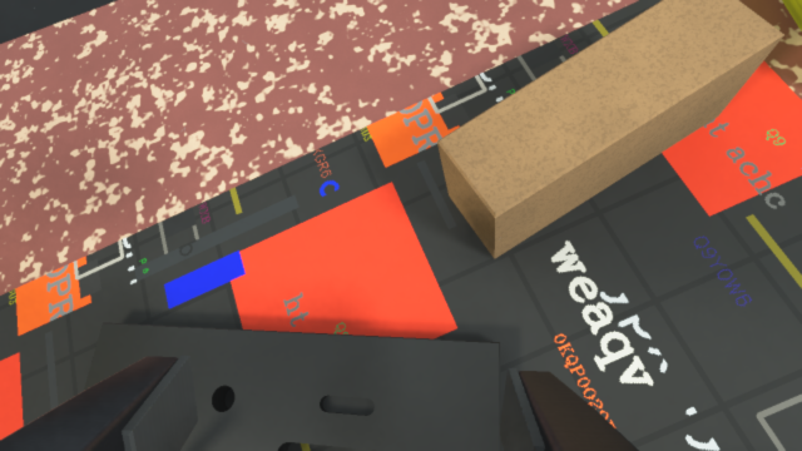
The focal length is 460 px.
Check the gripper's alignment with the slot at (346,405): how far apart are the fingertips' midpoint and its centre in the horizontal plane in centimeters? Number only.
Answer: 2.0
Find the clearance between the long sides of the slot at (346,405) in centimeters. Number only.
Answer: 0.6
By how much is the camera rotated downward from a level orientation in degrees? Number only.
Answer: 67
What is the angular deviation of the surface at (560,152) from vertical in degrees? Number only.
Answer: 90
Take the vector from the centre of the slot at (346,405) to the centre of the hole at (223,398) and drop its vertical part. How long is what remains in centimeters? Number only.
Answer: 4.8
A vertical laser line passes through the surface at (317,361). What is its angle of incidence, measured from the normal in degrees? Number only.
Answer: 0
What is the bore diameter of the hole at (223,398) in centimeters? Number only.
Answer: 0.9
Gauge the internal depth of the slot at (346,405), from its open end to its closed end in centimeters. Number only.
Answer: 0.3
